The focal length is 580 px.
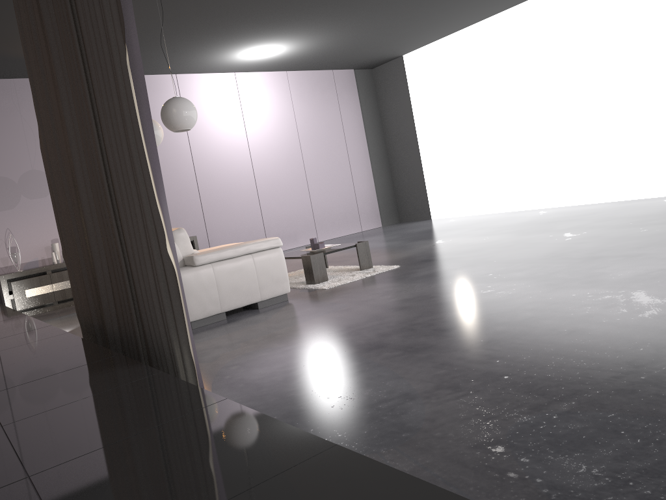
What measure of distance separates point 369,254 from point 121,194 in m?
3.39

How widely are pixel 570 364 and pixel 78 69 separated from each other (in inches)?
98.9

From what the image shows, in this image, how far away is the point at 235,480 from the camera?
43.3 inches

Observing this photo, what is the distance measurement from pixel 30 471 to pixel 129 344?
1.57m

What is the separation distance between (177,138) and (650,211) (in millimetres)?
6364

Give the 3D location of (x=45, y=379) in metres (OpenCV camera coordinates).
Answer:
(-1.11, 0.61, 2.22)

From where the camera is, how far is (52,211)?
7606 mm

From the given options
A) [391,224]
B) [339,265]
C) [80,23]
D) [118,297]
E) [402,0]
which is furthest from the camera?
[391,224]

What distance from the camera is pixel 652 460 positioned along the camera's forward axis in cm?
144

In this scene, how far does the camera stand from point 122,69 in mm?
2162

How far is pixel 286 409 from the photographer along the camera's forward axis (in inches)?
89.4

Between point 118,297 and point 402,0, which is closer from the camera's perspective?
point 118,297

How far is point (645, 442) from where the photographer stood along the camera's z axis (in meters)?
1.54

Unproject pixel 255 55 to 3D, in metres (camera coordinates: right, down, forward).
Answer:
(-1.14, -2.45, 8.47)

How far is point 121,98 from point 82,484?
59.2 inches

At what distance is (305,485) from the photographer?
1029 millimetres

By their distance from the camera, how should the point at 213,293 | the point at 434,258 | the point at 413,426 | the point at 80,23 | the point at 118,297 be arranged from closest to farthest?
the point at 413,426, the point at 80,23, the point at 118,297, the point at 213,293, the point at 434,258

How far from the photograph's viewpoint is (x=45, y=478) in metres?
1.27

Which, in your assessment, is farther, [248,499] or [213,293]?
[213,293]

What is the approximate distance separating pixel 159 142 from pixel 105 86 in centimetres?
329

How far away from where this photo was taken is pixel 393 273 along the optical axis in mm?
5158

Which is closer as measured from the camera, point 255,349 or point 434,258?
point 255,349

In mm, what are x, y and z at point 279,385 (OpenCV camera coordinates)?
(-240, 735, 2580)
